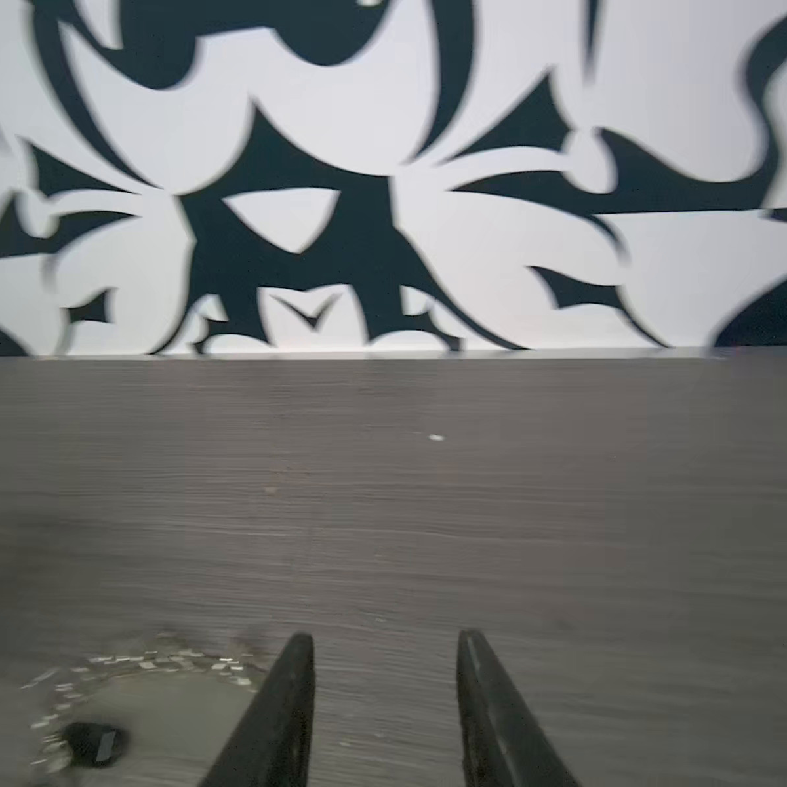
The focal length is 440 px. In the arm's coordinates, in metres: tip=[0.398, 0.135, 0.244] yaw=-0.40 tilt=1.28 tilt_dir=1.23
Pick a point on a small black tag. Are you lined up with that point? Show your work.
Small black tag: pixel (92, 743)
Spot straight below the gripper: below the image
Error right in the image ≈ -0.233 m
Error up in the image ≈ 0.030 m
Image right, in the arm's axes = (cos(yaw), sin(yaw)) = (cos(-0.40), sin(-0.40)) = (0.921, -0.389)
Image up, in the arm's axes = (-sin(yaw), cos(yaw)) = (0.389, 0.921)
Move = error right × image right + error up × image up = -0.233 × (0.921, -0.389) + 0.030 × (0.389, 0.921) = (-0.203, 0.118) m
Goal = tip + move = (0.398, 0.135) + (-0.203, 0.118) = (0.195, 0.253) m
Distance to move = √((-0.203)² + 0.118²) = 0.235 m
Lined up (within 0.02 m)? 0.235 ≥ 0.02, so no
